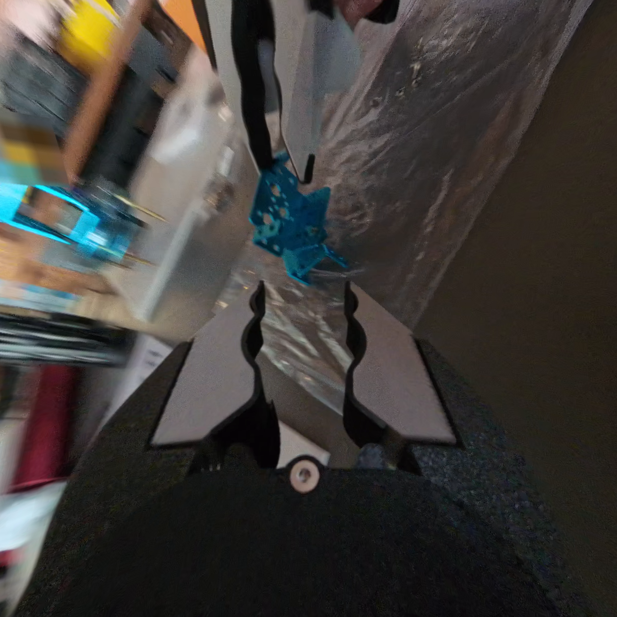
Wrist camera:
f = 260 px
What's the camera's distance to point x=100, y=365? In m, please. Number only.

0.331

Can you tell how far point x=555, y=1 is from the camera? In m, please. Number only.

0.139

Tell me if point x=13, y=68 is farther away than point x=308, y=253. Reply YES or NO.

YES

For this image, is point x=395, y=326 less than 0.04 m away from the camera? Reply YES or NO.

NO

